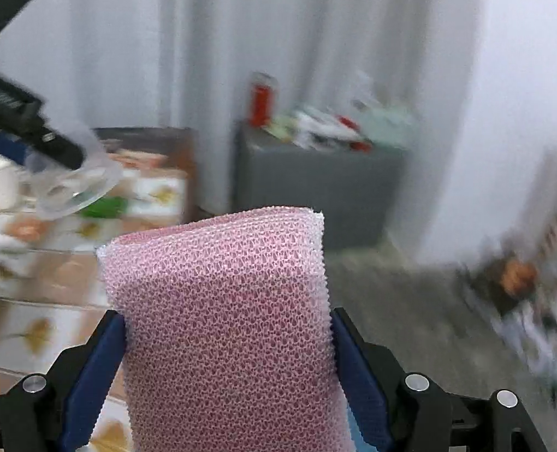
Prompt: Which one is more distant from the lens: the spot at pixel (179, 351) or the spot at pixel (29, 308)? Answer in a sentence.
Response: When the spot at pixel (179, 351) and the spot at pixel (29, 308) are compared by camera distance, the farther is the spot at pixel (29, 308).

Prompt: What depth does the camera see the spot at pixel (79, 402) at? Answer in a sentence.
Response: The z-distance from the camera to the spot at pixel (79, 402) is 6.2 cm.

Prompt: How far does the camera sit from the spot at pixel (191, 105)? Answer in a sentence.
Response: From the viewpoint of this photo, the spot at pixel (191, 105) is 106.1 cm away.

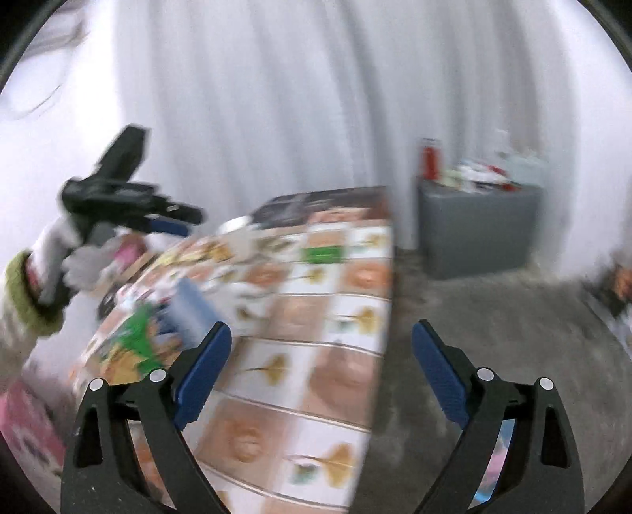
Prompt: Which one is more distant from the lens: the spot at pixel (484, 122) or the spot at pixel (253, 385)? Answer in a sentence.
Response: When the spot at pixel (484, 122) and the spot at pixel (253, 385) are compared by camera distance, the farther is the spot at pixel (484, 122).

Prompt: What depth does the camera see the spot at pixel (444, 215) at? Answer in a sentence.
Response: The z-distance from the camera to the spot at pixel (444, 215) is 81.8 cm.

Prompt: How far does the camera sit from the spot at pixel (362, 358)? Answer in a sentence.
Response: From the viewpoint of this photo, the spot at pixel (362, 358) is 27.4 cm away.

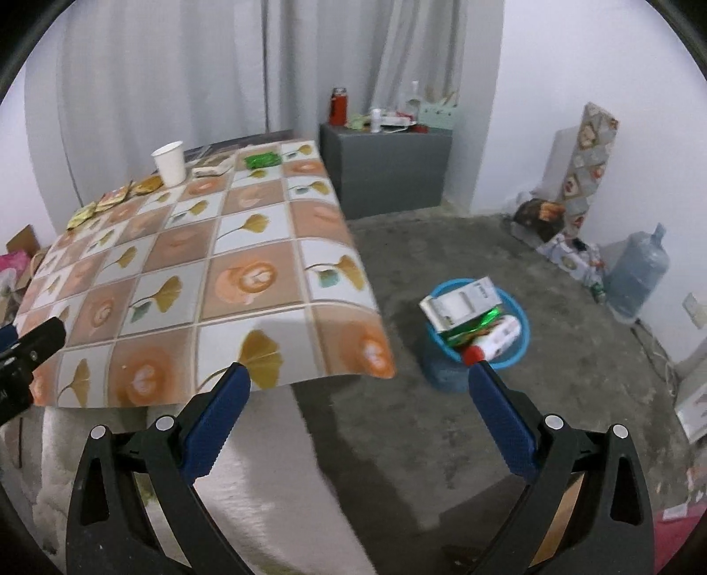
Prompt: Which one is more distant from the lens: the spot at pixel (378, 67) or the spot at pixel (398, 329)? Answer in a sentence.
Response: When the spot at pixel (378, 67) and the spot at pixel (398, 329) are compared by camera distance, the farther is the spot at pixel (378, 67).

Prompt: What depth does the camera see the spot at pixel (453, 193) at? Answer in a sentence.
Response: The z-distance from the camera to the spot at pixel (453, 193) is 133.5 cm.

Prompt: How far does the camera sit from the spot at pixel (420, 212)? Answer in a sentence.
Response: From the viewpoint of this photo, the spot at pixel (420, 212) is 127.6 cm away.

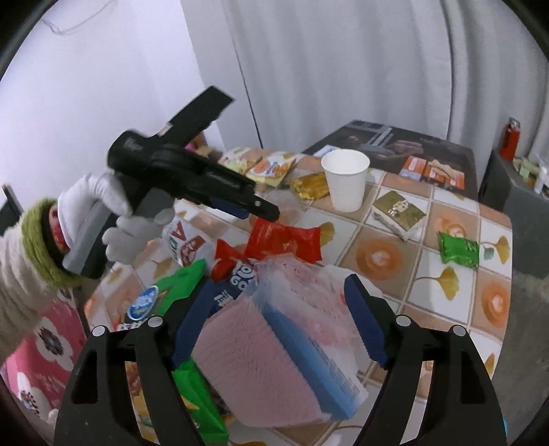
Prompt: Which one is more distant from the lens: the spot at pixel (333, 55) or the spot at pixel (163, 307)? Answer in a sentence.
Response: When the spot at pixel (333, 55) and the spot at pixel (163, 307) are compared by camera distance, the farther is the spot at pixel (333, 55).

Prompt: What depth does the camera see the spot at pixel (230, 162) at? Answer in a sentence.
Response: The z-distance from the camera to the spot at pixel (230, 162) is 51.8 cm.

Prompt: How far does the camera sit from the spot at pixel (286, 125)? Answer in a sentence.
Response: From the viewpoint of this photo, the spot at pixel (286, 125) is 114.1 cm away.

